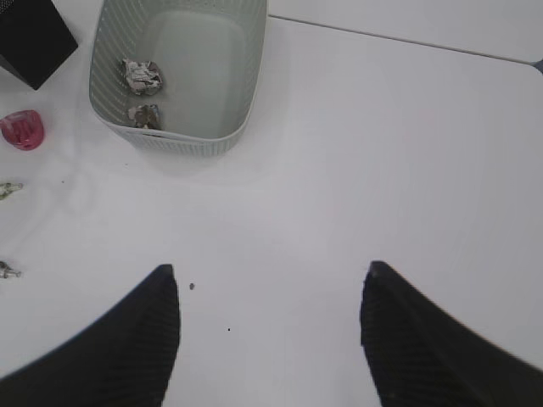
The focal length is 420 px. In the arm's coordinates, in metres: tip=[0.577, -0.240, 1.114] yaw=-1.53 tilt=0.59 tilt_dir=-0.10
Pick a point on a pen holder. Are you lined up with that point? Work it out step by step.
Pen holder: pixel (29, 35)
Where the gripper would land: (234, 259)
Offset right in the picture ~ -0.202 m
Offset up in the picture ~ 0.218 m
Picture right, in the arm's axes = (cos(yaw), sin(yaw)) = (cos(-1.53), sin(-1.53)) = (0.041, -0.999)
Picture up, in the arm's axes = (-sin(yaw), cos(yaw)) = (0.999, 0.041)
Move = offset right * picture right + offset up * picture up = -0.202 * (0.041, -0.999) + 0.218 * (0.999, 0.041) = (0.209, 0.211) m
Target = tip + move = (0.577, -0.240) + (0.209, 0.211) = (0.786, -0.029) m
Length of the move = sqrt(0.209**2 + 0.211**2) = 0.297 m
Lined up (within 0.02 m)? 0.297 >= 0.02, so no
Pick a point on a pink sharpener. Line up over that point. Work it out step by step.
Pink sharpener: pixel (22, 129)
Where the gripper would land: (234, 259)
Offset right in the picture ~ -0.223 m
Offset up in the picture ~ 0.137 m
Picture right, in the arm's axes = (cos(yaw), sin(yaw)) = (cos(-1.53), sin(-1.53)) = (0.041, -0.999)
Picture up, in the arm's axes = (-sin(yaw), cos(yaw)) = (0.999, 0.041)
Move = offset right * picture right + offset up * picture up = -0.223 * (0.041, -0.999) + 0.137 * (0.999, 0.041) = (0.128, 0.228) m
Target = tip + move = (0.577, -0.240) + (0.128, 0.228) = (0.705, -0.012) m
Length of the move = sqrt(0.128**2 + 0.228**2) = 0.261 m
Lined up to begin with (within 0.02 m)? 0.261 >= 0.02, so no
